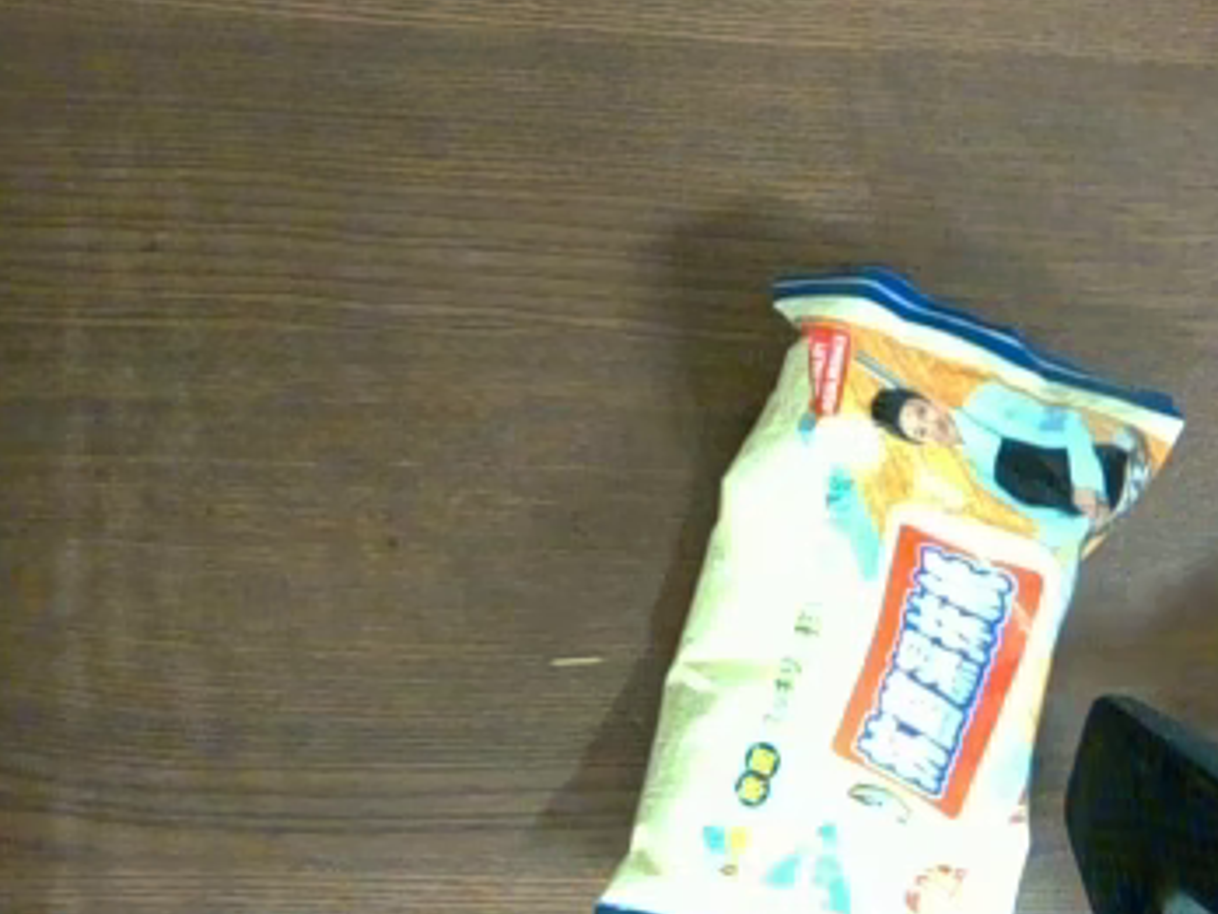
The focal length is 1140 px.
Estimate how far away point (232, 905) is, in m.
0.360
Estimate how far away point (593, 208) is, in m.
0.390
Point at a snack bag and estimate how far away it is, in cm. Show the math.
Location: (946, 464)
Edges: (697, 591), (1039, 691)
Apparent span = sqrt((1039 - 697)^2 + (691 - 591)^2) = 356 px
Physical span: about 10.8 cm
Distance = focal length * physical span / apparent span = 1140 * 10.8 / 356 = 34.6 cm
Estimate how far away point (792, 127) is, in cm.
39.6
